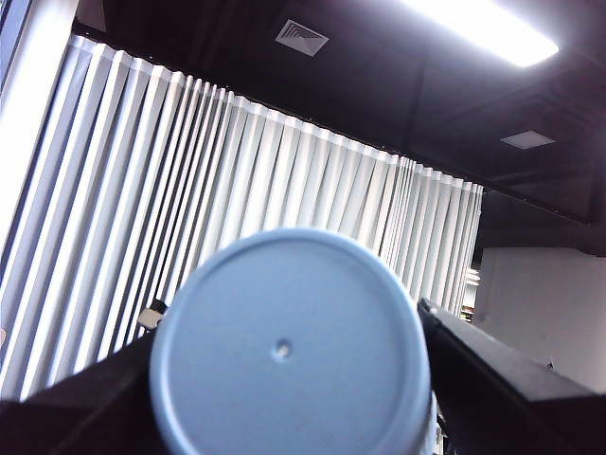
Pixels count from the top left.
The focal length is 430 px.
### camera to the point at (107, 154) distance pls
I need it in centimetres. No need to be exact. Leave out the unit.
252

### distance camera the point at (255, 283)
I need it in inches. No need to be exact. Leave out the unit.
4

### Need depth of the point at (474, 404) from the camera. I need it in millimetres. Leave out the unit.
97

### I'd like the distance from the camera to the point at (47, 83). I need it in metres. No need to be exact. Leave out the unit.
2.29

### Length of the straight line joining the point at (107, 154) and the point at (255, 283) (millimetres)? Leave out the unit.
2731

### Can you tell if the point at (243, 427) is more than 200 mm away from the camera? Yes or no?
no

